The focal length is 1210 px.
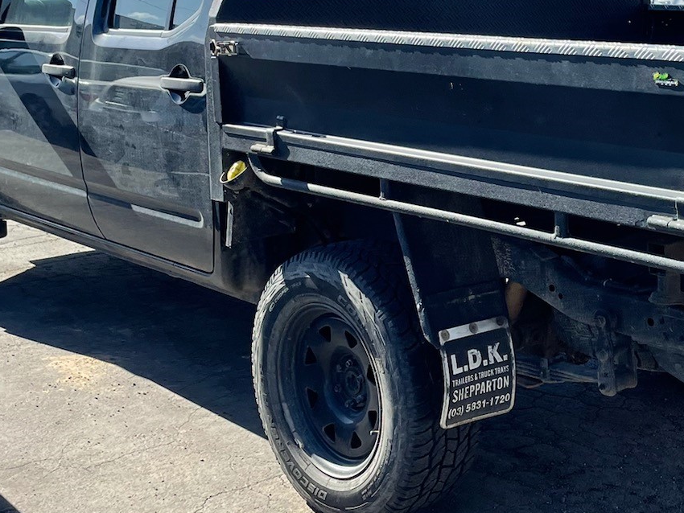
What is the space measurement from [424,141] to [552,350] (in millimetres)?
934

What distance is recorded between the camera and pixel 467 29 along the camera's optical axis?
4845 mm

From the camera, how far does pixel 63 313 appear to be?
6.59 metres

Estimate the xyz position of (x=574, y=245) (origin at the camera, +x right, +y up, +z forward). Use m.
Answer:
(0.59, 0.03, 3.03)

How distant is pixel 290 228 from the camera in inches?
171

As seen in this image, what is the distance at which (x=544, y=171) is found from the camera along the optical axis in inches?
120

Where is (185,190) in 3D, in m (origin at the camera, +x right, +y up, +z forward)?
(-0.56, 0.24, 4.49)

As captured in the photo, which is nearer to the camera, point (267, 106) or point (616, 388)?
point (616, 388)

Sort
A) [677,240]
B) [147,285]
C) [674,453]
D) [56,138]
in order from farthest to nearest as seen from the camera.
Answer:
1. [147,285]
2. [56,138]
3. [674,453]
4. [677,240]

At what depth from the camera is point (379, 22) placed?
4.62 meters

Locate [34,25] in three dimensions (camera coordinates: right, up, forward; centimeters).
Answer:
(-136, 104, 553)

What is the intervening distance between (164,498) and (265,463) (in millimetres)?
416

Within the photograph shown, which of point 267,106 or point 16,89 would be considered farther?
point 16,89

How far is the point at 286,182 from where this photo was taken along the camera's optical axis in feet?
13.1

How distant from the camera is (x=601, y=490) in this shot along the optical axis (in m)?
4.25

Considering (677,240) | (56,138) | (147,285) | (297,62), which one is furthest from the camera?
(147,285)

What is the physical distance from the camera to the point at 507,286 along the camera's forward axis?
368 cm

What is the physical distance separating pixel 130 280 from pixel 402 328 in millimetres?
3731

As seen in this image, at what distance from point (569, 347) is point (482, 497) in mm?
727

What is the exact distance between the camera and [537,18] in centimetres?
499

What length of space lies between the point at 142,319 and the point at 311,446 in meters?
2.50

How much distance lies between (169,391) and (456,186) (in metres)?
2.47

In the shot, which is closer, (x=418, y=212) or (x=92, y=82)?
(x=418, y=212)
